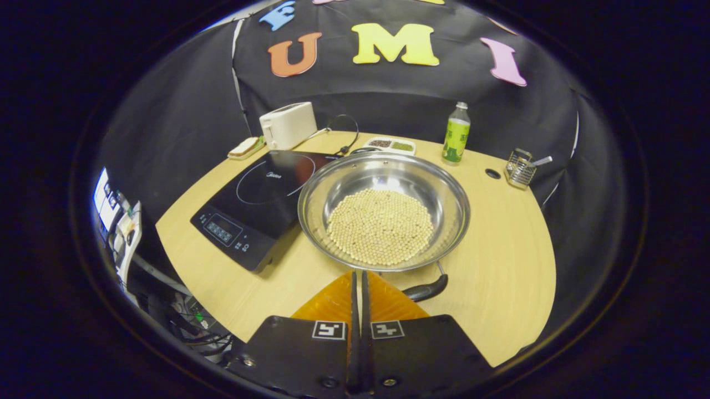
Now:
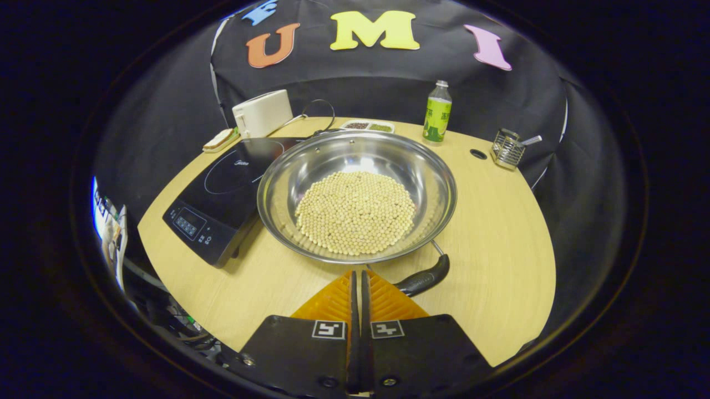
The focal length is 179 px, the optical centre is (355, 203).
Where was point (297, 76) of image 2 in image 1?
[320, 87]
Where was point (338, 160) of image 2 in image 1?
[369, 178]
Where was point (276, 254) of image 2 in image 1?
[310, 261]
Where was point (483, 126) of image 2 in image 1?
[499, 144]
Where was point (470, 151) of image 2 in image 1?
[485, 170]
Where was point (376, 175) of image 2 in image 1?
[403, 196]
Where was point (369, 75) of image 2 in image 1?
[391, 91]
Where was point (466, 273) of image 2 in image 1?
[474, 283]
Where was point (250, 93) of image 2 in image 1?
[275, 103]
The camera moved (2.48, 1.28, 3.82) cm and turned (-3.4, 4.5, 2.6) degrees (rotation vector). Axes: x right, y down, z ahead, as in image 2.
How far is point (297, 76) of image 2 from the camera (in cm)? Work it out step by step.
In image 1: (320, 87)
Lens distortion: too large to triangulate
Depth by eye: about 59.2 cm
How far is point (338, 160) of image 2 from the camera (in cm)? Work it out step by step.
In image 1: (369, 178)
Lens distortion: too large to triangulate
Depth by eye: about 33.4 cm
